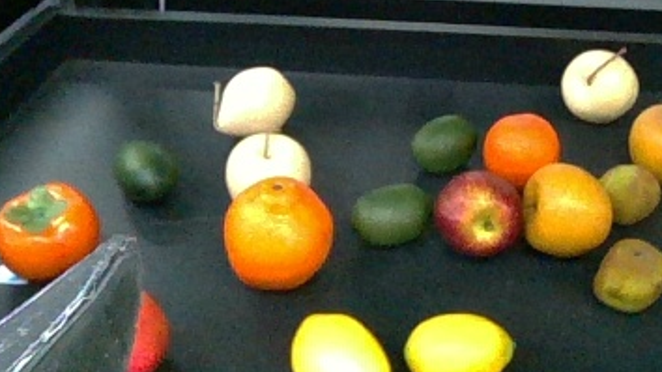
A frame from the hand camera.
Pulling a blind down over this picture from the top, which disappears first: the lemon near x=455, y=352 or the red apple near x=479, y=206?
The red apple.
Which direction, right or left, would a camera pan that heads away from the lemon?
Left.
